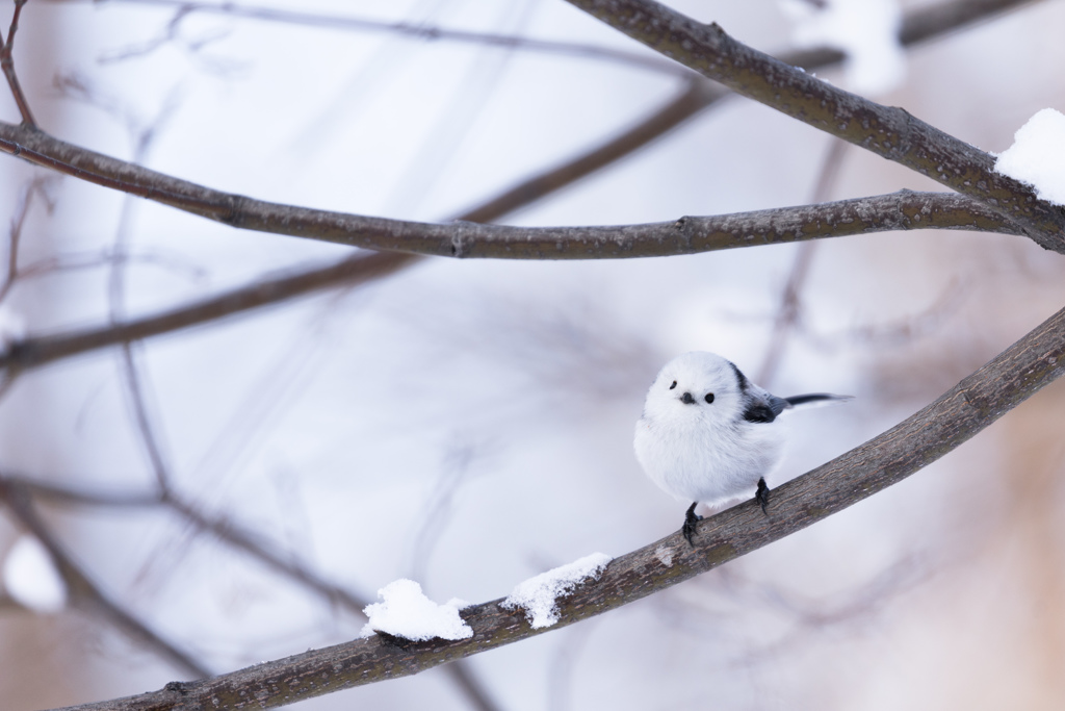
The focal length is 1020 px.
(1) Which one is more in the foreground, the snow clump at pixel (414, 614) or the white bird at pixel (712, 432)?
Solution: the snow clump
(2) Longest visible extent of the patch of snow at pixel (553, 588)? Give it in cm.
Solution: 4.2 centimetres
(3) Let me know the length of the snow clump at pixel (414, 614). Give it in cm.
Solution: 4.0 centimetres
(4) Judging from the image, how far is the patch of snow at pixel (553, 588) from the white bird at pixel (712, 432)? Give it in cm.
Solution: 10.4 centimetres
